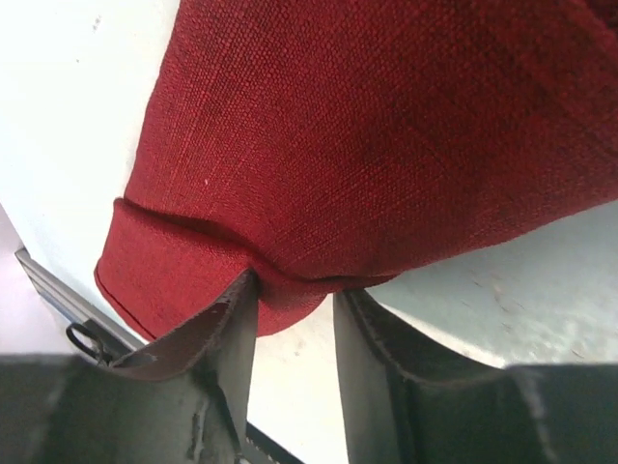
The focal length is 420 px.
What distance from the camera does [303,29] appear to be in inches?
3.93

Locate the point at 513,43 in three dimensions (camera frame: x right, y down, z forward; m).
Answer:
(0.038, -0.035, 0.078)

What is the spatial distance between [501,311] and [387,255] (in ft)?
0.113

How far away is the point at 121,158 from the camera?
0.714 feet

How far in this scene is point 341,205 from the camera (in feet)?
0.386

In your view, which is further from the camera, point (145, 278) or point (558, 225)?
point (145, 278)

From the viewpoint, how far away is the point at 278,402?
0.244 m

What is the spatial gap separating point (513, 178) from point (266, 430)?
250 mm

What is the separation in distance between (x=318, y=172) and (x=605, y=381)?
0.091 meters

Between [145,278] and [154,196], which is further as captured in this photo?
[145,278]

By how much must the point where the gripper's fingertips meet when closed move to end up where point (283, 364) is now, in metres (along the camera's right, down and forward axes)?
(-0.009, 0.052, 0.067)

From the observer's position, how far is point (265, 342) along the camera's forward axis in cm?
21.7

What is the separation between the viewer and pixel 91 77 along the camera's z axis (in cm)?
19.7

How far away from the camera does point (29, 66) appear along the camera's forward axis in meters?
0.236

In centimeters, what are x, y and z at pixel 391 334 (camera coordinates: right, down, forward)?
(1.8, 2.2, 9.1)

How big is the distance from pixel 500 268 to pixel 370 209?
3.7cm

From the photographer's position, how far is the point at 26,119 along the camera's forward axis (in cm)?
28.4

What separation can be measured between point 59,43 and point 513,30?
8.28 inches

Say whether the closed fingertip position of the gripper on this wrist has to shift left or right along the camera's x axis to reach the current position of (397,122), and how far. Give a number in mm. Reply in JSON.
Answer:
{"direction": "right", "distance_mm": 26}

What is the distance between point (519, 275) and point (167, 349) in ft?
0.282

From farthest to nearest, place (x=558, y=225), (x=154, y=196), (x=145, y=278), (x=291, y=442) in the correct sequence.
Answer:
1. (x=291, y=442)
2. (x=145, y=278)
3. (x=154, y=196)
4. (x=558, y=225)

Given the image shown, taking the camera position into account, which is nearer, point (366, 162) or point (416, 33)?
point (416, 33)

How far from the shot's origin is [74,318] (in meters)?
0.531

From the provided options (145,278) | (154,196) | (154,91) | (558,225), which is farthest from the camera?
(145,278)

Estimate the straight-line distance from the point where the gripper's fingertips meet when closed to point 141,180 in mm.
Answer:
82

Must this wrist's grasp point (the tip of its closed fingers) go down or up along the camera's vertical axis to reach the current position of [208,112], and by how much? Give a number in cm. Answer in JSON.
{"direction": "up", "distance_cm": 5.4}

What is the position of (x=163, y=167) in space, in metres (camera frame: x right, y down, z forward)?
(-0.056, -0.025, 0.158)
